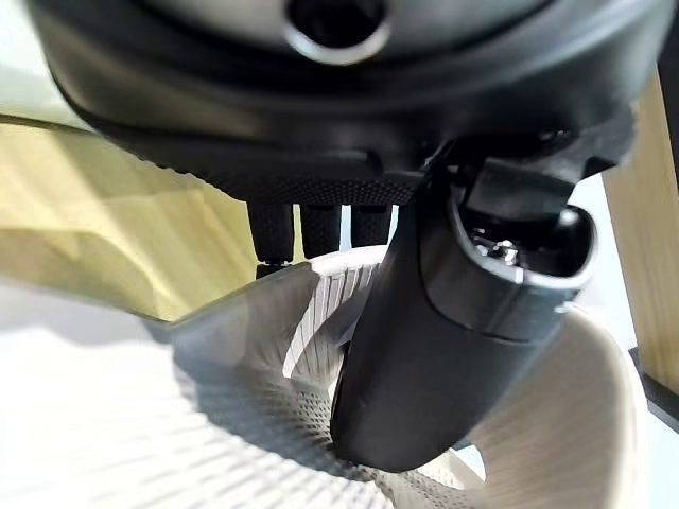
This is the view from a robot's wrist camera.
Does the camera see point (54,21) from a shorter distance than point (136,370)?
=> yes
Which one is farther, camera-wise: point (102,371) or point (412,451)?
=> point (412,451)
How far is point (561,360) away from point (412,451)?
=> ~4.9 centimeters
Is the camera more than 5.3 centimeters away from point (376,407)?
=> yes
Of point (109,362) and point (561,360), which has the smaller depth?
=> point (109,362)
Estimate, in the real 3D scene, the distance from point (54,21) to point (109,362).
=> ~5.9 centimeters
